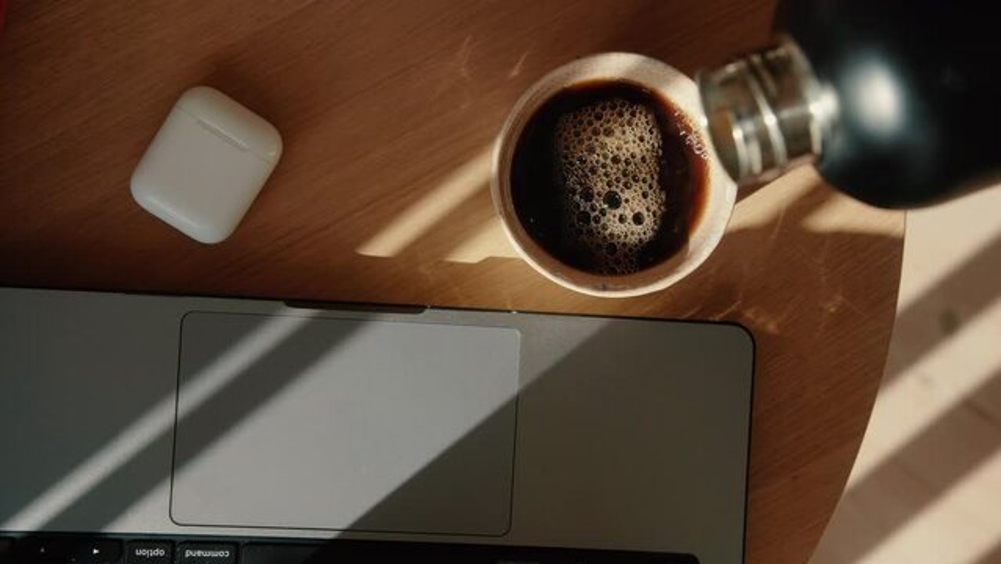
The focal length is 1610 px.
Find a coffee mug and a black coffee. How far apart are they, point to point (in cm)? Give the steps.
Coffee mug: pixel (610, 204), depth ≈ 59.3 cm
Black coffee: pixel (608, 177), depth ≈ 59.3 cm
Offset across the image ≈ 1.0 cm
Depth offset = 59.3 − 59.3 = 0.0 cm
Distance = √(offset across the image² + depth offset²) = √(1.0² + 0.0²) = 1.0 cm
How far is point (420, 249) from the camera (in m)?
0.606
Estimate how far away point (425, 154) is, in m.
0.602
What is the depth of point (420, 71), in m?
0.598
